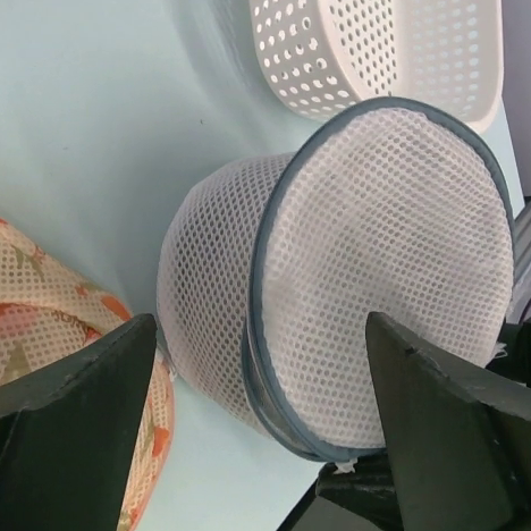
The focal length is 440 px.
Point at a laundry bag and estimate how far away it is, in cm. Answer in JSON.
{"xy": [386, 216], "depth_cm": 19.8}
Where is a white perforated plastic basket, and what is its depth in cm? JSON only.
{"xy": [333, 51], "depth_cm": 24.3}
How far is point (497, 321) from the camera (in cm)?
23.1
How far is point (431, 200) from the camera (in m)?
0.204
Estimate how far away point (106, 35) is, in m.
0.243
